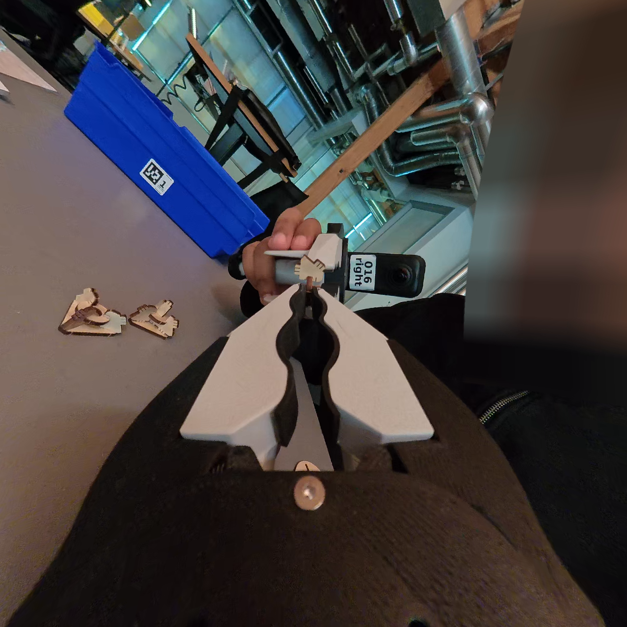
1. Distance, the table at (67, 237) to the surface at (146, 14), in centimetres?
~763.5 cm
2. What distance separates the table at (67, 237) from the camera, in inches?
~7.9 in
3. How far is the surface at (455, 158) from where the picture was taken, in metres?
~2.949 m
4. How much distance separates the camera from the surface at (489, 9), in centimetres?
~233.0 cm
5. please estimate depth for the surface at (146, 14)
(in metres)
~4.797 m
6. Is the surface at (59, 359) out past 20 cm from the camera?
no
